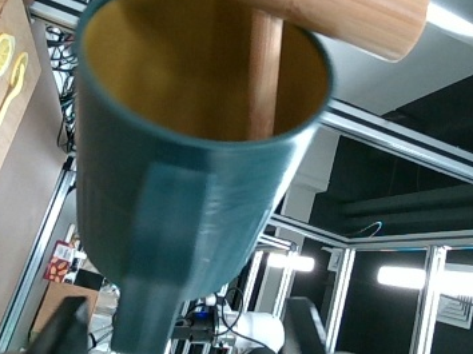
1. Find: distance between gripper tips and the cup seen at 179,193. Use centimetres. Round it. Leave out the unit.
5
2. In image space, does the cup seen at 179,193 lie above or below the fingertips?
above
